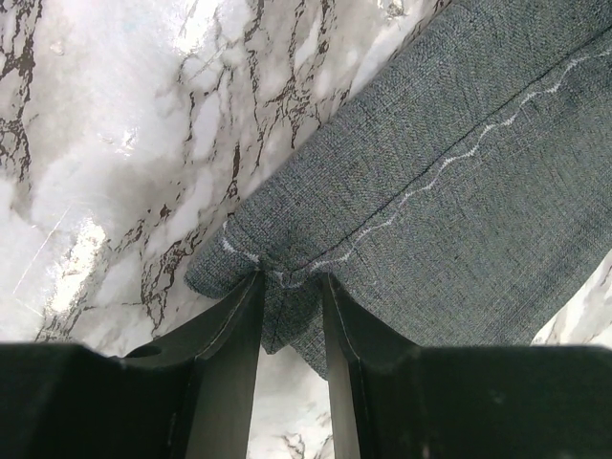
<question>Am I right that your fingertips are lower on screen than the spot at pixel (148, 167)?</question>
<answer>Yes.</answer>
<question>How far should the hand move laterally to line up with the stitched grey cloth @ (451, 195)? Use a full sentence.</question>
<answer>Taken left-right from the claw, the stitched grey cloth @ (451, 195) is located 6.9 centimetres to the right.</answer>
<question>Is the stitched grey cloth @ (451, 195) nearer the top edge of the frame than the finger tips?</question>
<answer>Yes.</answer>
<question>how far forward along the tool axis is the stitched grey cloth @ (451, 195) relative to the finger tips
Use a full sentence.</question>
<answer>The axial distance from the jaws to the stitched grey cloth @ (451, 195) is 3.6 centimetres.</answer>
